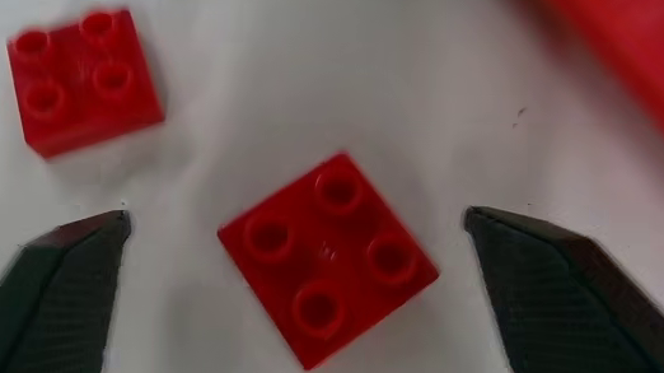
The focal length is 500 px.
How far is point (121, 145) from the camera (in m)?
0.14
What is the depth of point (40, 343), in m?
0.07
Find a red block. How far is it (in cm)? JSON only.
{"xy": [327, 257], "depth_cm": 10.5}
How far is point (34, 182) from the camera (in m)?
0.14
